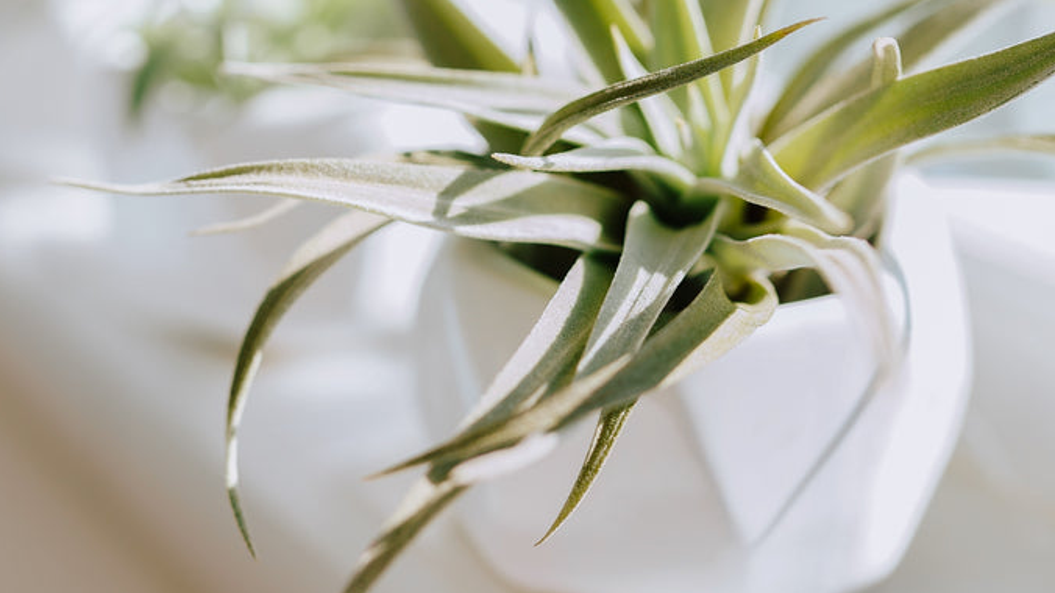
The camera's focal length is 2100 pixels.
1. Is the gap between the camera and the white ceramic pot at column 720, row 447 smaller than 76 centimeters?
Yes
